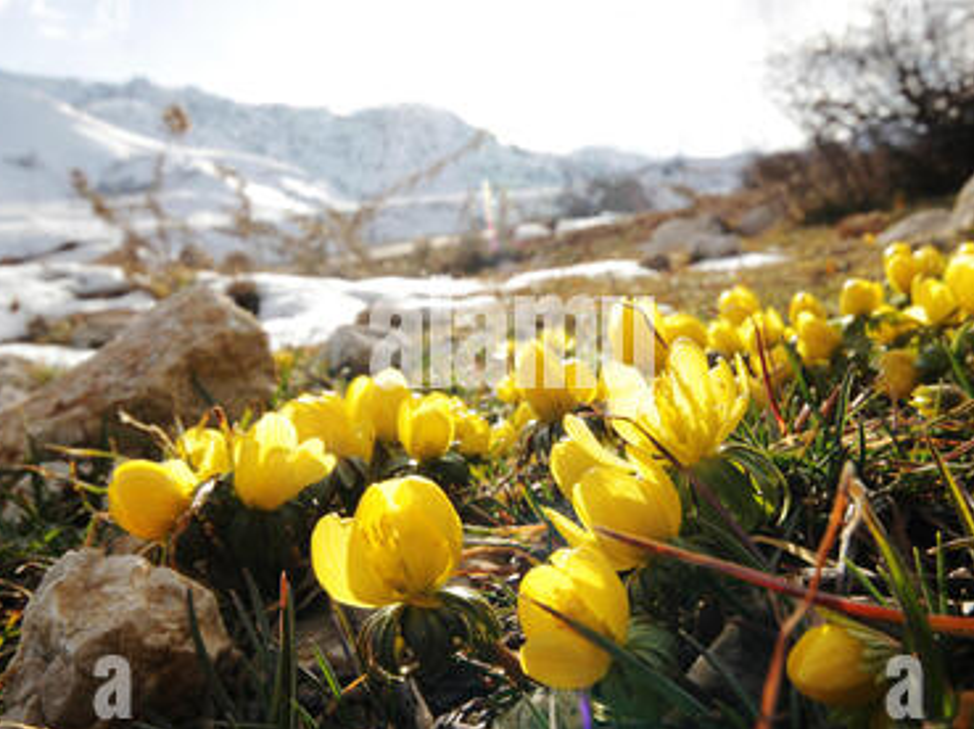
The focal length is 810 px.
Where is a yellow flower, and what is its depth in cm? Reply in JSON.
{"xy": [389, 545], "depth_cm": 15.9}
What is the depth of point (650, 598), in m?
0.154
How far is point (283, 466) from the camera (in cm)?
19.8
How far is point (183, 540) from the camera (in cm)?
20.6
